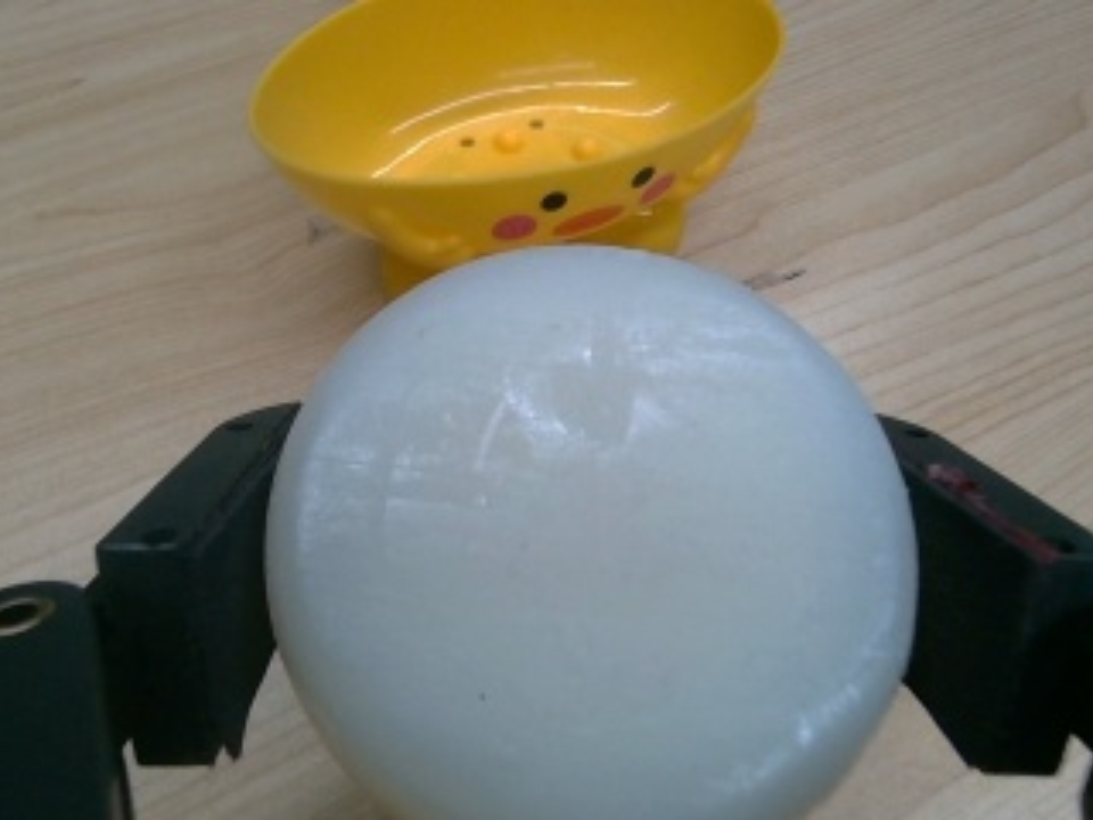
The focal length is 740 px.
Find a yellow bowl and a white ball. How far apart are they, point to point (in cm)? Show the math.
Yellow bowl: pixel (490, 128), depth ≈ 20.1 cm
White ball: pixel (589, 548), depth ≈ 6.8 cm
Difference in the image plane ≈ 9.0 cm
Depth difference = 20.1 − 6.8 = 13.3 cm
Straight-line distance = √(difference in the image plane² + depth difference²) = √(9.0² + 13.3²) = 16.1 cm
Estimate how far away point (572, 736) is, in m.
0.062
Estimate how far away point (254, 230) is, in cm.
21.5
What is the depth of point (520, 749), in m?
0.062
